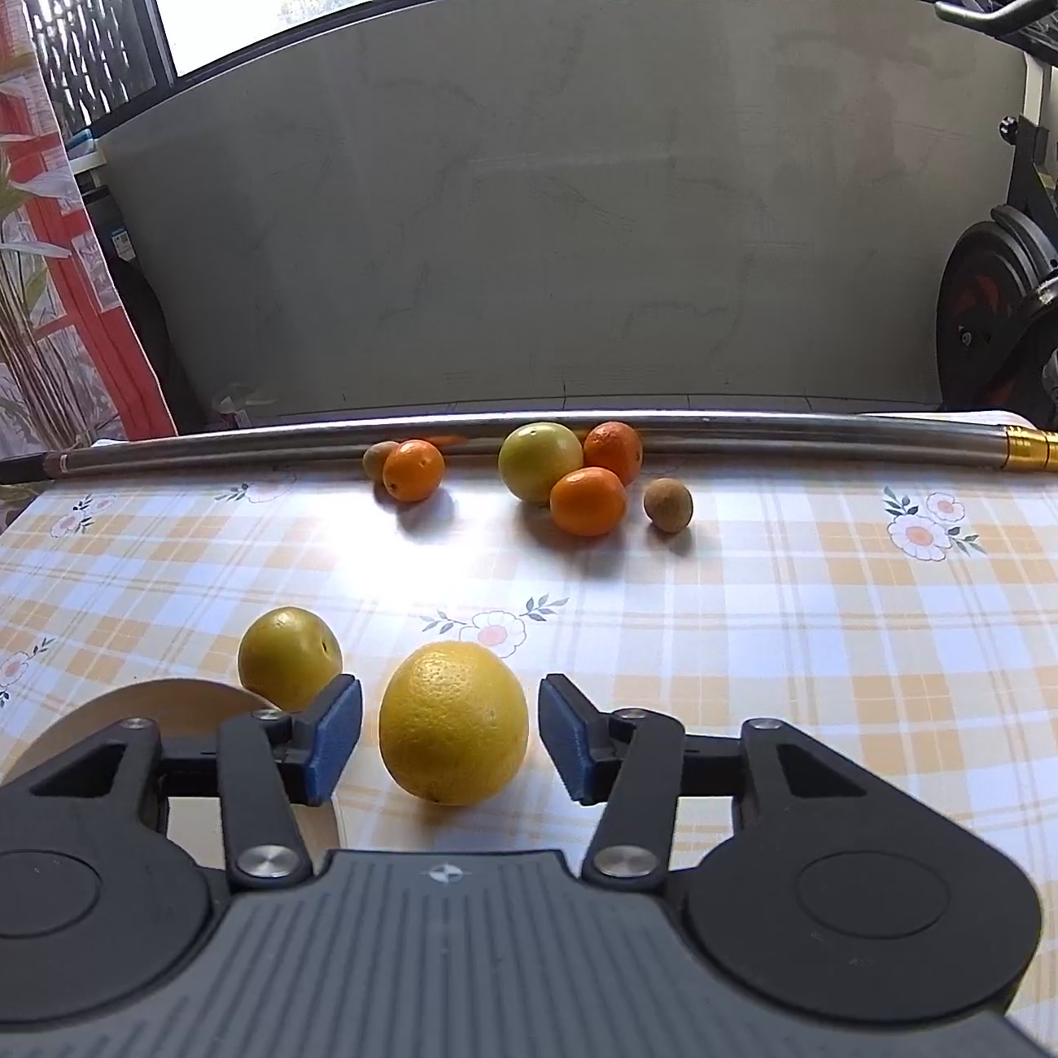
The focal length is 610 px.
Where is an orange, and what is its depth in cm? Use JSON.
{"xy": [588, 501], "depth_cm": 29.9}
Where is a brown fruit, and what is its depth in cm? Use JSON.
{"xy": [669, 504], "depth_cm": 29.5}
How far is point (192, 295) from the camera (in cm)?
148.5
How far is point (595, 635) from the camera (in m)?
0.265
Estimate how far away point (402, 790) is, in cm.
22.6
